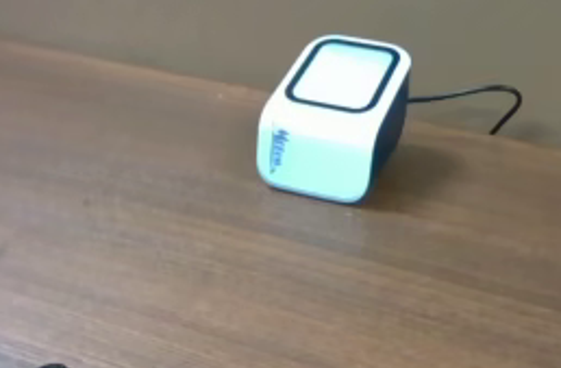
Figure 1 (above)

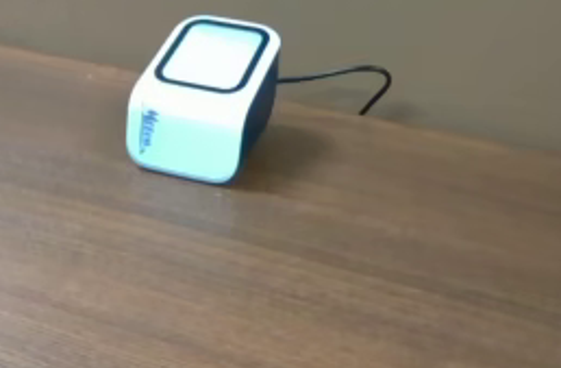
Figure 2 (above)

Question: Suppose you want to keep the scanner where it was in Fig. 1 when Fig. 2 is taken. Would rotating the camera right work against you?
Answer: Yes

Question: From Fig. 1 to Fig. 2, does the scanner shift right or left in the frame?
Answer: Left

